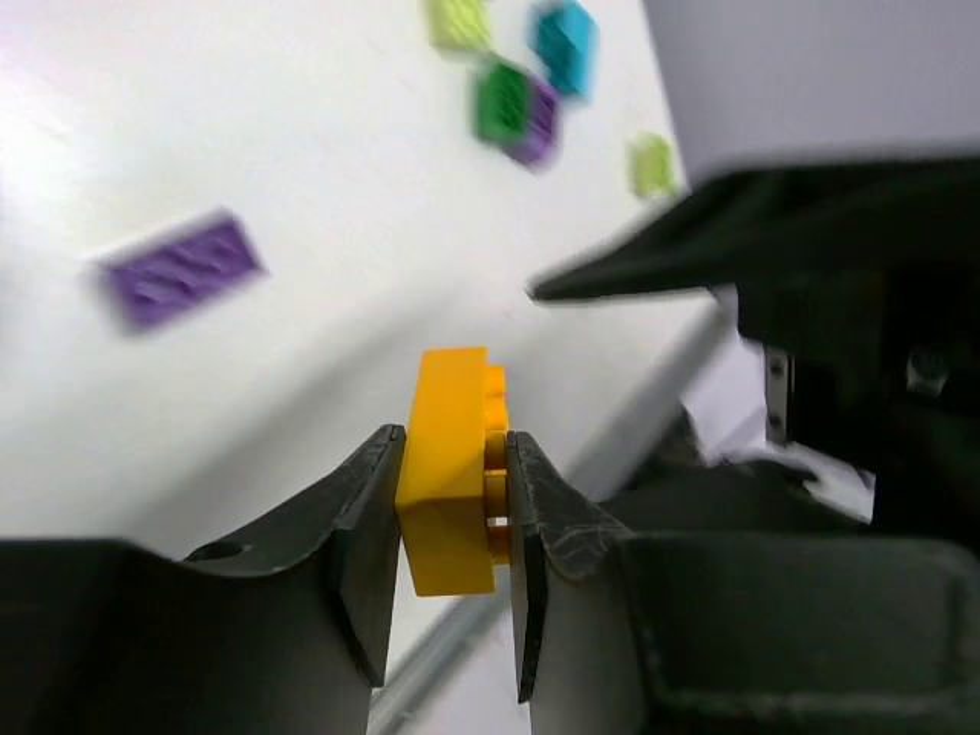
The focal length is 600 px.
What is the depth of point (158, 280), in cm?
25.9
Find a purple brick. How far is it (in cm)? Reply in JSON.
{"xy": [205, 261], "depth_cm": 27.2}
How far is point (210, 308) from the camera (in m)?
0.294
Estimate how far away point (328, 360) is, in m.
0.342
